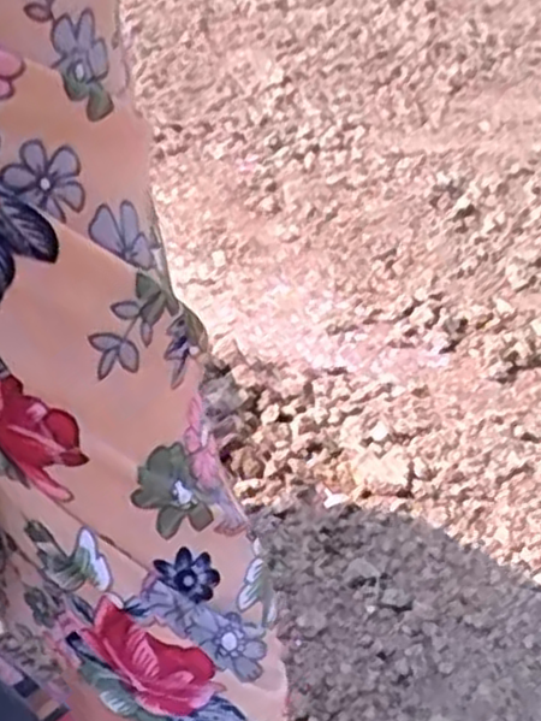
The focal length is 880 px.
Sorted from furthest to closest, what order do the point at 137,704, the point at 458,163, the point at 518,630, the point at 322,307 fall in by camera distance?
1. the point at 458,163
2. the point at 322,307
3. the point at 518,630
4. the point at 137,704

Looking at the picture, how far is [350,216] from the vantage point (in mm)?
1141

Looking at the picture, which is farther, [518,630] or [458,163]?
[458,163]

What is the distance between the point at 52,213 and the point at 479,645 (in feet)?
1.47

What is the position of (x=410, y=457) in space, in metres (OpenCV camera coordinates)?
(0.113, 0.079, 0.701)

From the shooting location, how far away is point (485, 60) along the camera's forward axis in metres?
1.58

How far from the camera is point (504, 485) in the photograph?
2.217ft

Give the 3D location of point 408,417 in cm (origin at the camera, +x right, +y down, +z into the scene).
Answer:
(12.2, 5.1, 77.8)

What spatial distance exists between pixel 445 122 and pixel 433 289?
1.478ft

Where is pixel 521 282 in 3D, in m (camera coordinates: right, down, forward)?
(0.276, -0.083, 0.983)

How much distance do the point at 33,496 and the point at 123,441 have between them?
27mm

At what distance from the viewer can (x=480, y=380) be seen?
2.967 feet

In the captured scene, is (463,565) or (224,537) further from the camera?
(463,565)

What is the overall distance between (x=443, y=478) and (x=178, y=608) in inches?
18.14

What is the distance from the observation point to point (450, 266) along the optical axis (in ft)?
3.38

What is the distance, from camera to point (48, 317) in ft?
0.65

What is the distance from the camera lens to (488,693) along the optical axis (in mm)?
507

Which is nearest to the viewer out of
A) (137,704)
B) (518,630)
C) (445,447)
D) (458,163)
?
(137,704)

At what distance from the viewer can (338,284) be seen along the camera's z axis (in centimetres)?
109.4

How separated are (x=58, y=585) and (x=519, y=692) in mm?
366

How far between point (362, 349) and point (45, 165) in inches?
31.55

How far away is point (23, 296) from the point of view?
0.632 feet
